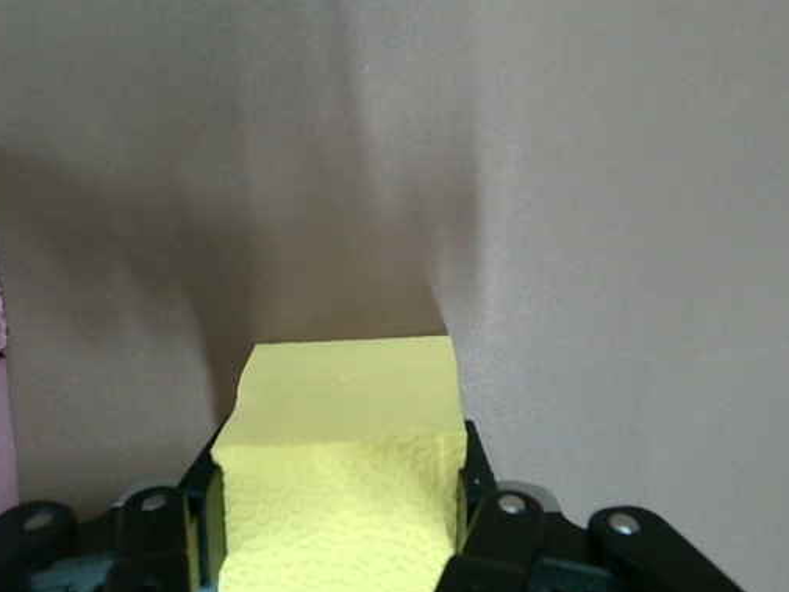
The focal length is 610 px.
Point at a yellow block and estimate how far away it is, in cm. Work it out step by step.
Position in the image: (341, 445)
Edges: (224, 474), (456, 474)
Size in the image = 456 - 224 = 232 px
Physical size ≈ 4.8 cm
Distance = focal length × physical size / size in the image = 610 × 4.8 / 232 = 12.6 cm
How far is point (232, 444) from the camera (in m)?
0.125
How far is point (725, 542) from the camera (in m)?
0.210
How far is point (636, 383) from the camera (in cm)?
19.3
